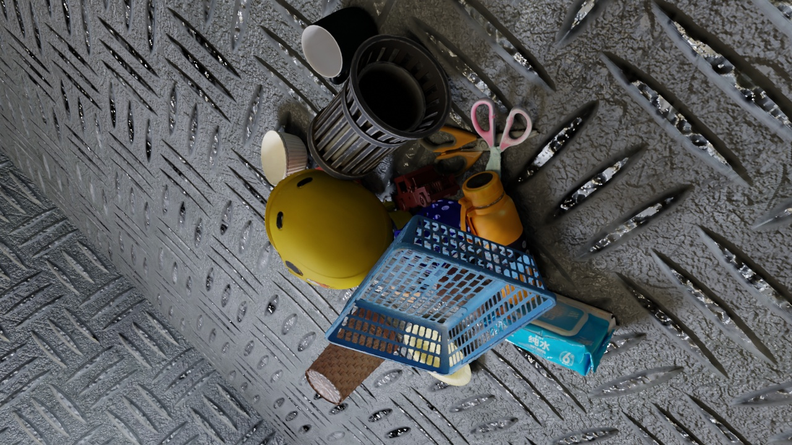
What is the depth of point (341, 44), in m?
0.868
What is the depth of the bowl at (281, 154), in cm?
119.9
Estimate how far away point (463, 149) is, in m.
0.900
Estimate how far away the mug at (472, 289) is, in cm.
105.7
